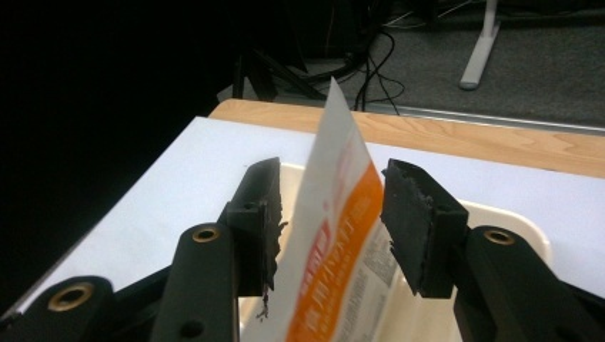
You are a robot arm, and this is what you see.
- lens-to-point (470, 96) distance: 132cm.
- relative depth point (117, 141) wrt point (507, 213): 80cm.
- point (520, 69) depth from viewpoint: 133cm.
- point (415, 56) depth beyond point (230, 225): 152cm.
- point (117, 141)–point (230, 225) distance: 111cm.
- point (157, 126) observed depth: 112cm.
